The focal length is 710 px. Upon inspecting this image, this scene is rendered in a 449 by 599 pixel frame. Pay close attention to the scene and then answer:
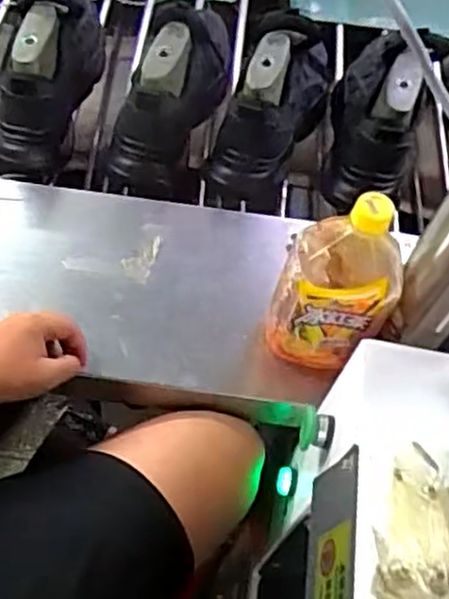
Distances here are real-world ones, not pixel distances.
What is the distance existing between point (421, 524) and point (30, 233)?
0.509 meters

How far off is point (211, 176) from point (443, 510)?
1.718ft

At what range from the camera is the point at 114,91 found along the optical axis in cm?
159.2

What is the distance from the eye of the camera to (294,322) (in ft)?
2.195

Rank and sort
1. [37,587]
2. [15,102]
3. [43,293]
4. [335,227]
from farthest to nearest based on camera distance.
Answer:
[15,102] > [43,293] > [335,227] > [37,587]

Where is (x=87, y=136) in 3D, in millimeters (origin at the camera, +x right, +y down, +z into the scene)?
(-280, -329, 1443)

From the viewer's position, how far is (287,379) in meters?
0.736

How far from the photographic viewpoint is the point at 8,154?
34.23 inches

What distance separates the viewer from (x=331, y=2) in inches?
48.92

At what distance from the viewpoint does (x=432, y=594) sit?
0.465 metres

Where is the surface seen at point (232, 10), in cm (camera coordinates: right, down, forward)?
(1.0, -48.6, 124.5)

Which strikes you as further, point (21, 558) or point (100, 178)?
point (100, 178)

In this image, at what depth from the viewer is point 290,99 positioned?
2.911 ft

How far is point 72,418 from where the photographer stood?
1.226 m

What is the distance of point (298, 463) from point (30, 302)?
12.89 inches

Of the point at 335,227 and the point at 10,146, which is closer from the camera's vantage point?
the point at 335,227

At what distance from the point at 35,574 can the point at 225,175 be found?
1.743 ft

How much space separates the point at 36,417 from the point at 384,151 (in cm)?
94.7

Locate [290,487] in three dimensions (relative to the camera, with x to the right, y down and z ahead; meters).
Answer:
(0.067, 0.195, 0.730)

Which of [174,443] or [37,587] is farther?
[174,443]

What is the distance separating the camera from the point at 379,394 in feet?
1.852

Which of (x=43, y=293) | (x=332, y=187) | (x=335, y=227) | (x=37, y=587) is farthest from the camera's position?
(x=332, y=187)

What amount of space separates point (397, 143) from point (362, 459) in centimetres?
45.9
